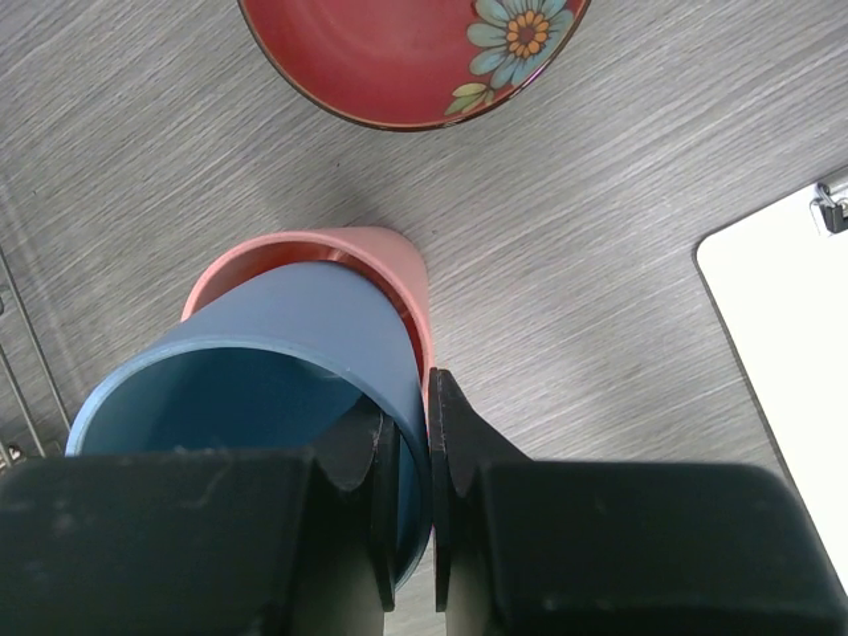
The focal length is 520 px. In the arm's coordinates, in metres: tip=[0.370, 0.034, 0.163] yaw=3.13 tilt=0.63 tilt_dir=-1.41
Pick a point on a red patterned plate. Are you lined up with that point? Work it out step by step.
Red patterned plate: at (398, 53)
Going straight down, the gripper lands at: (426, 353)
Gap right in the picture ≈ -0.024 m
Gap up in the picture ≈ 0.110 m
Picture right, in the arm's axes = (cos(yaw), sin(yaw)) = (cos(3.13), sin(3.13)) = (-1.000, 0.012)
Picture up, in the arm's axes = (-sin(yaw), cos(yaw)) = (-0.012, -1.000)
Move = gap right × picture right + gap up × picture up = -0.024 × (-1.000, 0.012) + 0.110 × (-0.012, -1.000) = (0.023, -0.110) m
Target = tip + move = (0.370, 0.034) + (0.023, -0.110) = (0.393, -0.076) m
Length of the move = √(0.023² + (-0.110)²) = 0.112 m
Lined up (within 0.02 m)? 0.112 ≥ 0.02, so no
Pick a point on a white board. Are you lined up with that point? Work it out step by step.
White board: at (782, 345)
Going straight down, the gripper lands at: (426, 353)
Gap right in the picture ≈ 0.179 m
Gap up in the picture ≈ -0.029 m
Picture right, in the arm's axes = (cos(yaw), sin(yaw)) = (cos(3.13), sin(3.13)) = (-1.000, 0.012)
Picture up, in the arm's axes = (-sin(yaw), cos(yaw)) = (-0.012, -1.000)
Move = gap right × picture right + gap up × picture up = 0.179 × (-1.000, 0.012) + (-0.029) × (-0.012, -1.000) = (-0.179, 0.031) m
Target = tip + move = (0.370, 0.034) + (-0.179, 0.031) = (0.191, 0.065) m
Length of the move = √((-0.179)² + 0.031²) = 0.182 m
Lined up (within 0.02 m)? 0.182 ≥ 0.02, so no
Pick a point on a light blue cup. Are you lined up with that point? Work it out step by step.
Light blue cup: at (252, 384)
Going straight down, the gripper lands at: (426, 353)
Gap right in the picture ≈ -0.052 m
Gap up in the picture ≈ -0.007 m
Picture right, in the arm's axes = (cos(yaw), sin(yaw)) = (cos(3.13), sin(3.13)) = (-1.000, 0.012)
Picture up, in the arm's axes = (-sin(yaw), cos(yaw)) = (-0.012, -1.000)
Move = gap right × picture right + gap up × picture up = -0.052 × (-1.000, 0.012) + (-0.007) × (-0.012, -1.000) = (0.052, 0.006) m
Target = tip + move = (0.370, 0.034) + (0.052, 0.006) = (0.422, 0.040) m
Length of the move = √(0.052² + 0.006²) = 0.052 m
Lined up (within 0.02 m)? 0.052 ≥ 0.02, so no
